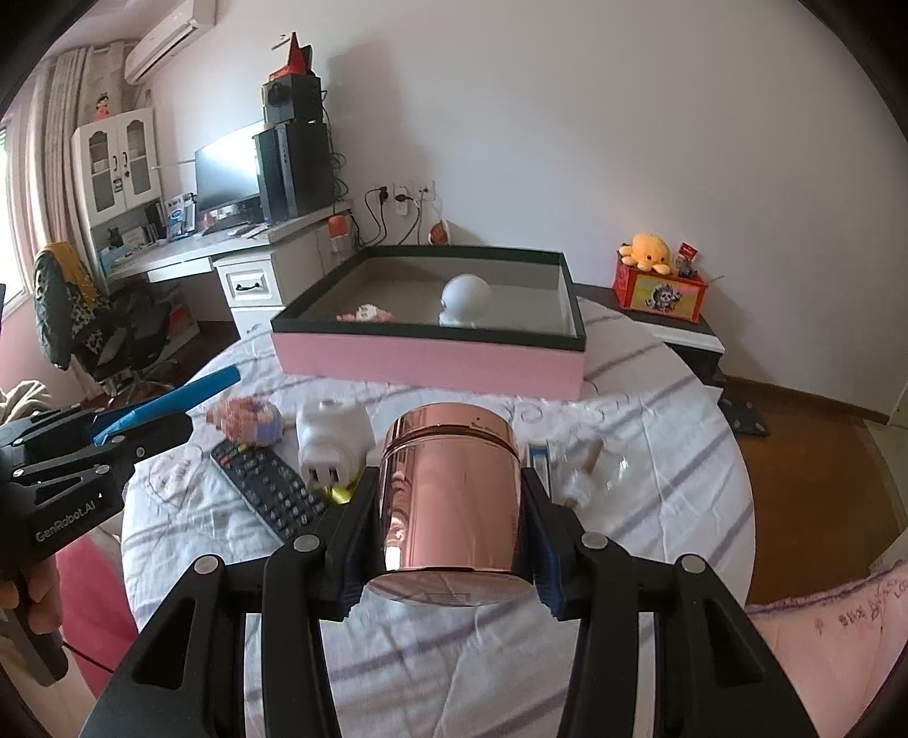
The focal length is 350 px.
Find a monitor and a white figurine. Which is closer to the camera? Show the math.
Monitor: at (225, 165), depth ~ 111.3 cm
White figurine: at (465, 296), depth ~ 29.9 cm
Comparison: 29.9 < 111.3
Closer to the camera: white figurine
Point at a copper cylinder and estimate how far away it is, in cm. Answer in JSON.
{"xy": [449, 498], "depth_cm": 8.4}
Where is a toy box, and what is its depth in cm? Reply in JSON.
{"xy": [669, 296], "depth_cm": 100.5}
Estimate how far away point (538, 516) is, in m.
0.09
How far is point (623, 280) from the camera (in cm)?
108.8
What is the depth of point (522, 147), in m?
1.02
